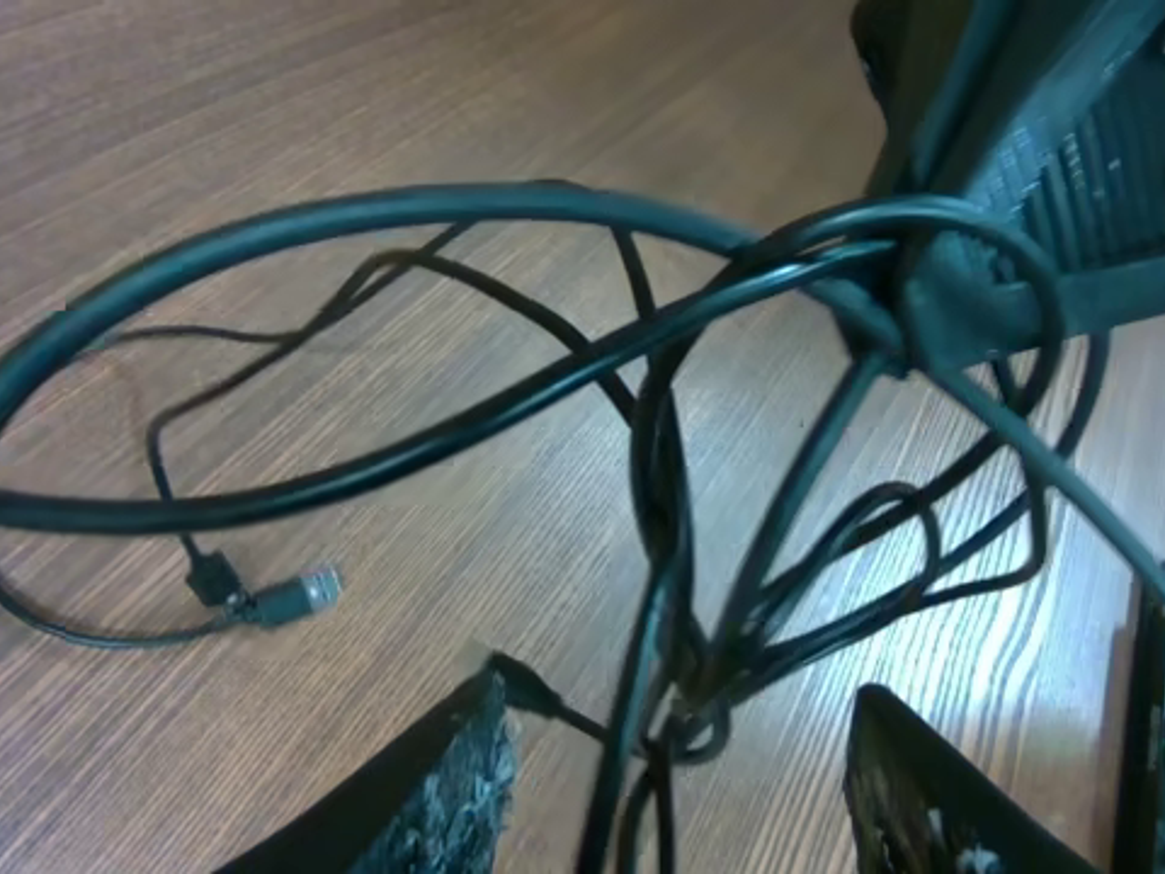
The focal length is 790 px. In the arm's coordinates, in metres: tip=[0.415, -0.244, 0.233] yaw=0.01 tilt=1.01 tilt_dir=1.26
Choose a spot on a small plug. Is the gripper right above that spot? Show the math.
Small plug: at (294, 598)
Going straight down, the gripper lands at: (390, 799)
Error right in the picture ≈ -0.047 m
Error up in the picture ≈ 0.069 m
Picture right, in the arm's axes = (cos(yaw), sin(yaw)) = (cos(0.01), sin(0.01)) = (1.000, 0.010)
Picture up, in the arm's axes = (-sin(yaw), cos(yaw)) = (-0.010, 1.000)
Move = error right × picture right + error up × picture up = -0.047 × (1.000, 0.010) + 0.069 × (-0.010, 1.000) = (-0.048, 0.069) m
Target = tip + move = (0.415, -0.244) + (-0.048, 0.069) = (0.367, -0.175) m
Distance to move = √((-0.048)² + 0.069²) = 0.084 m
Lined up (within 0.02 m)? 0.084 ≥ 0.02, so no
